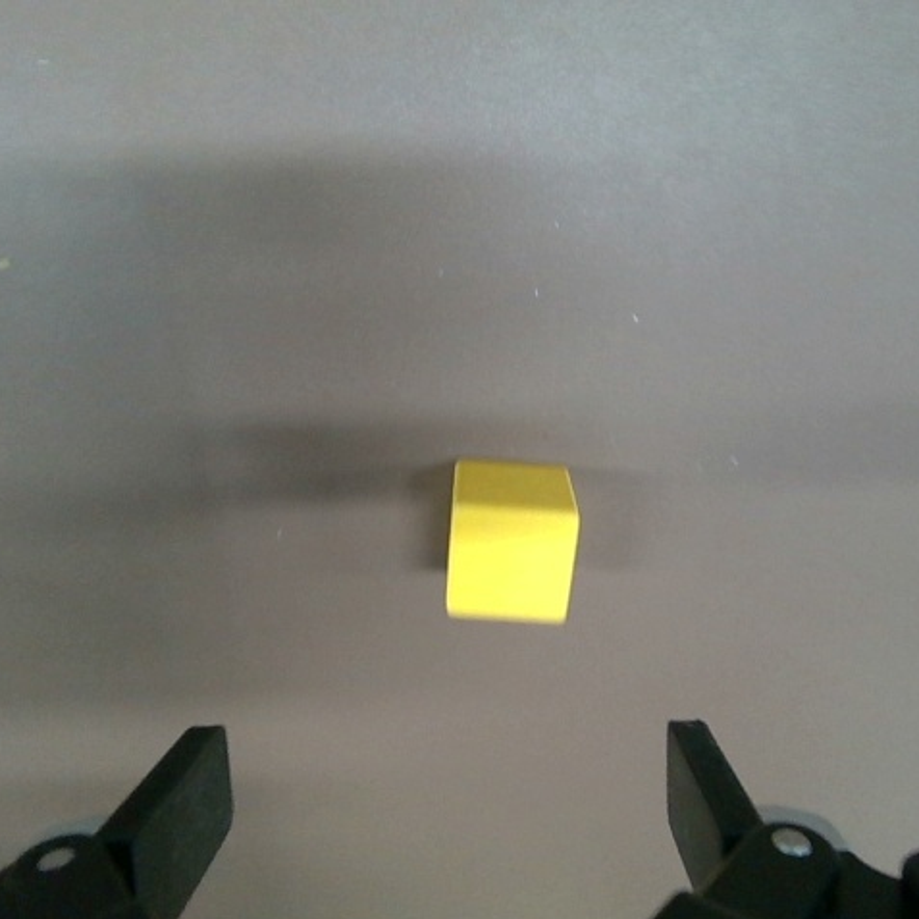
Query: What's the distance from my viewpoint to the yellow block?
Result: Roughly 29.6 cm
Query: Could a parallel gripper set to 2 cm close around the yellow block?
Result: Nope
